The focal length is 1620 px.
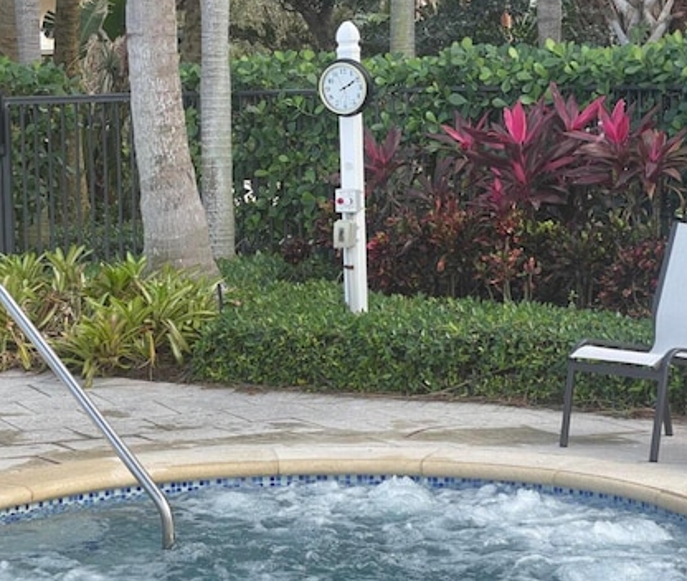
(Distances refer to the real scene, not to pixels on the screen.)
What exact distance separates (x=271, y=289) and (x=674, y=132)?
3306 mm

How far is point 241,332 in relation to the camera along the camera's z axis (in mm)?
10833

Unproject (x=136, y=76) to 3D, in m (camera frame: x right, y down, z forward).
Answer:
(-1.57, -1.62, 12.21)

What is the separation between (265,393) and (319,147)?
15.3 feet

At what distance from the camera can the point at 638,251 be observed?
11581 millimetres

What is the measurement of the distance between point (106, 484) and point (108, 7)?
17.6 meters

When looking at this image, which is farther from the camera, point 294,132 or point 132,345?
point 294,132

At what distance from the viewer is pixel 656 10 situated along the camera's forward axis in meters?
16.2

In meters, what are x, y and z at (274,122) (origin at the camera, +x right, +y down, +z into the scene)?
(-0.64, -1.56, 15.07)

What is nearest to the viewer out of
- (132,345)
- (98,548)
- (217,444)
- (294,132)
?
(98,548)

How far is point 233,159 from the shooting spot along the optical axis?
15.4 m

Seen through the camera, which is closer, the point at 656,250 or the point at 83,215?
the point at 656,250

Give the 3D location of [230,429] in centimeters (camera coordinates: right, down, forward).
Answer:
(-66, 81, 938)

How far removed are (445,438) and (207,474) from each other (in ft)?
4.87

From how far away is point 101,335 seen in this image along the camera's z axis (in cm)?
1120

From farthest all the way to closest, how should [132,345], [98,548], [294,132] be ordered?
[294,132] → [132,345] → [98,548]

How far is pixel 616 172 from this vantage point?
11949 millimetres

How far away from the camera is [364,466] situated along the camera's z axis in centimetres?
818

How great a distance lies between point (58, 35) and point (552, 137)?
9.47 metres

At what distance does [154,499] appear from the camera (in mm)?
6854

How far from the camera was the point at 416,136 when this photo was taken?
13928 millimetres

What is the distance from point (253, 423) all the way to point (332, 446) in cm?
109

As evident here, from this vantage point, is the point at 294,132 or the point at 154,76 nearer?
the point at 154,76
